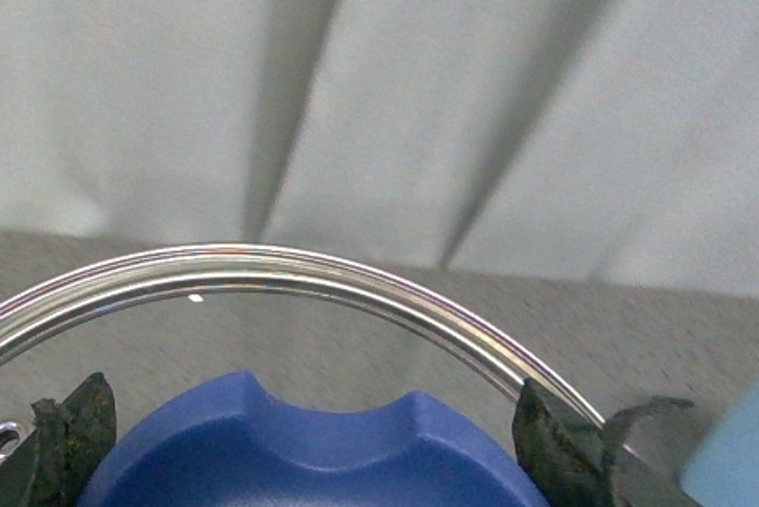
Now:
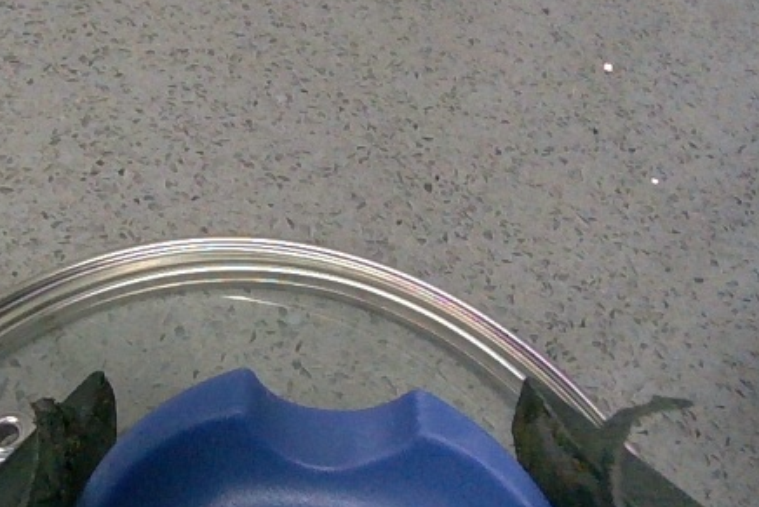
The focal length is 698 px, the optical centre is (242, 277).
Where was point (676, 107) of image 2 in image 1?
[15, 384]
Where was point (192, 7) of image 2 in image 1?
out of view
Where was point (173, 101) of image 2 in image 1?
out of view
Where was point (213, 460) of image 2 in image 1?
moved
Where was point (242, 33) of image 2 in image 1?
out of view
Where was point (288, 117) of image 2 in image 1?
out of view
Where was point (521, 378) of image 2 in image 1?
on the gripper
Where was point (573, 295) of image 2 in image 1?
out of view
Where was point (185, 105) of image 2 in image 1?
out of view
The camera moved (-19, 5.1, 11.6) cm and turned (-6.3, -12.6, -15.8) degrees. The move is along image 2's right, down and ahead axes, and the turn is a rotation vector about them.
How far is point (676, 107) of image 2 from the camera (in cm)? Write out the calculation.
Same point in image 1: (15, 384)
Lens distortion: small
Without the rotation = (15, 384) rotated by (6.3, 12.6, 15.8) degrees = (166, 262)
Parallax in x = 166 − 676 = -510 px
Pixels from centre = 166 − 242 = -76 px
Depth = (focal length × move right − pixels from centre × move ahead) ÷ parallax = (698 × (-19) − (-76) × 11.6) ÷ (-510) = (-13262 − (-881.6)) ÷ (-510) = -12380.4 ÷ (-510) = 24.3 cm
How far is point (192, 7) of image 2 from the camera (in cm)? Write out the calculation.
Same point in image 1: out of view, so can't triangulate
Depth by eye ≈ 22.5 cm
